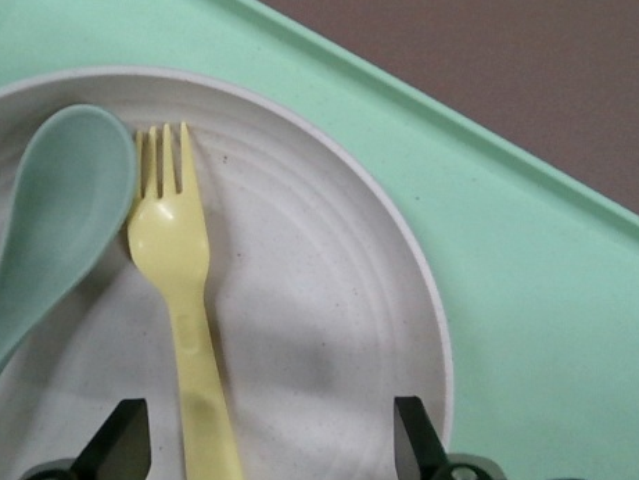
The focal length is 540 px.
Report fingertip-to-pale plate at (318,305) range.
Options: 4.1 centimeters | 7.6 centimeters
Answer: 4.1 centimeters
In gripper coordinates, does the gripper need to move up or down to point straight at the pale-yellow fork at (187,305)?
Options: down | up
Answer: up
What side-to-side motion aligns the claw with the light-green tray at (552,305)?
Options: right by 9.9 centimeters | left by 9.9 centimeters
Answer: right by 9.9 centimeters
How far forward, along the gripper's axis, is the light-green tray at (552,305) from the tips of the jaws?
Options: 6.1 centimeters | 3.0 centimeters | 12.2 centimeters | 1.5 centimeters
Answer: 3.0 centimeters
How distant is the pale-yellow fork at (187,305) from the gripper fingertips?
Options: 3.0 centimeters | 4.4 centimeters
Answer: 4.4 centimeters
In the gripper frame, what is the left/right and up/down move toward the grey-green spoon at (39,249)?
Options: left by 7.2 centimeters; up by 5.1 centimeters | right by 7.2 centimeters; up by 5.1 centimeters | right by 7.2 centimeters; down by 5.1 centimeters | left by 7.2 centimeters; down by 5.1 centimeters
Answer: left by 7.2 centimeters; up by 5.1 centimeters
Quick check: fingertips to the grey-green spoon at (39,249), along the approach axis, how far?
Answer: 0.9 centimeters.
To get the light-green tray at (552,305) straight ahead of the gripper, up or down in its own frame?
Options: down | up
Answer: up
